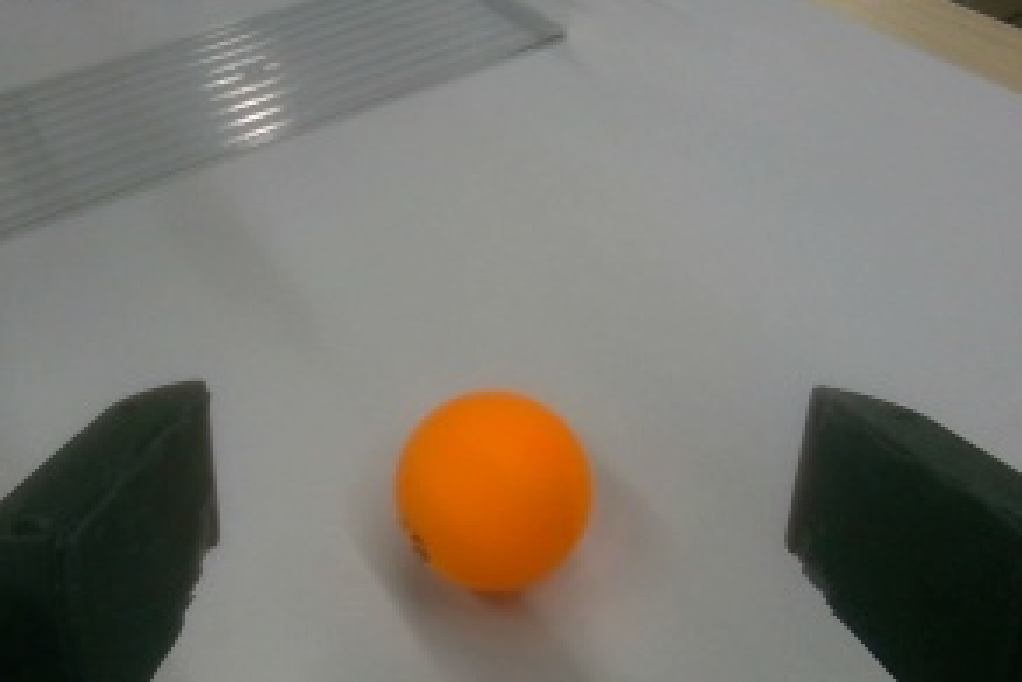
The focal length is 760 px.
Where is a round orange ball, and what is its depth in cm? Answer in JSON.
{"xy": [495, 487], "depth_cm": 14.2}
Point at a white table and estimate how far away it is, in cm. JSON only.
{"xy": [775, 215], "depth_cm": 24.4}
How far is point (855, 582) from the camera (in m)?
0.086
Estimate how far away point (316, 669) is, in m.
0.156
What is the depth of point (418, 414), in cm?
19.8
